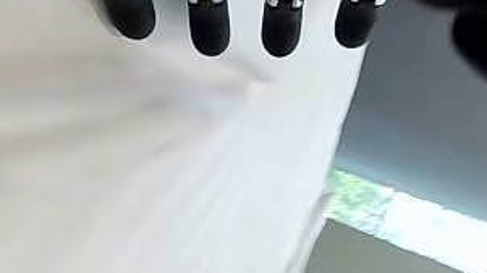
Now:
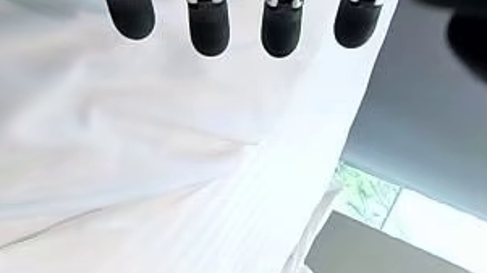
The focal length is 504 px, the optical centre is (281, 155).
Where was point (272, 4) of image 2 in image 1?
on the gripper
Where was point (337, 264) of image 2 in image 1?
out of view
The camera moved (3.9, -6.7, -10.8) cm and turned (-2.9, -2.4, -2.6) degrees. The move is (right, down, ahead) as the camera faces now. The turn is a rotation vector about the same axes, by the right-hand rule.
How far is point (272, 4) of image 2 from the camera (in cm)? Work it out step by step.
Same point in image 1: it moves with the camera, so can't triangulate
Estimated depth ≈ 17.2 cm
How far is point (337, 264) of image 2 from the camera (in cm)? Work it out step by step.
Same point in image 1: out of view, so can't triangulate
Estimated depth ≈ 153.4 cm
